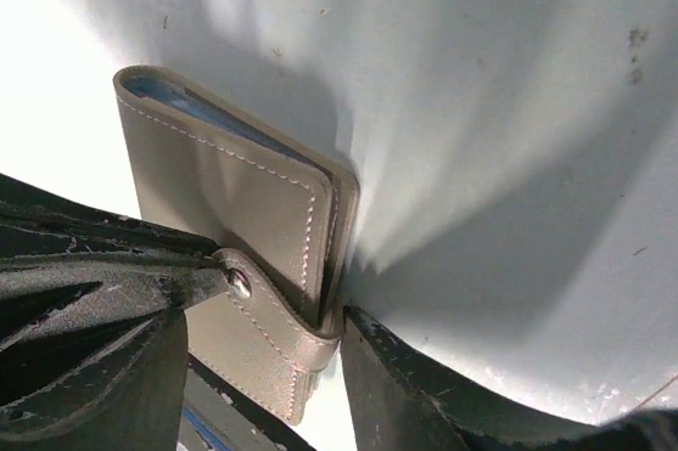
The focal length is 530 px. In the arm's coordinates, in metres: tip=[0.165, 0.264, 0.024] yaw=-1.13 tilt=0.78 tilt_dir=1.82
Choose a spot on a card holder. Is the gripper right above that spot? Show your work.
Card holder: pixel (235, 186)
Going straight down, the gripper lands at: (265, 316)
Offset right in the picture ≈ -0.010 m
Offset up in the picture ≈ 0.040 m
Picture right, in the arm's axes = (cos(yaw), sin(yaw)) = (cos(-1.13), sin(-1.13)) = (0.427, -0.904)
Picture up, in the arm's axes = (-sin(yaw), cos(yaw)) = (0.904, 0.427)
Move = offset right × picture right + offset up × picture up = -0.010 × (0.427, -0.904) + 0.040 × (0.904, 0.427) = (0.032, 0.026) m
Target = tip + move = (0.165, 0.264) + (0.032, 0.026) = (0.197, 0.290) m
Distance to move = √(0.032² + 0.026²) = 0.041 m
Lined up (within 0.02 m)? 0.041 ≥ 0.02, so no
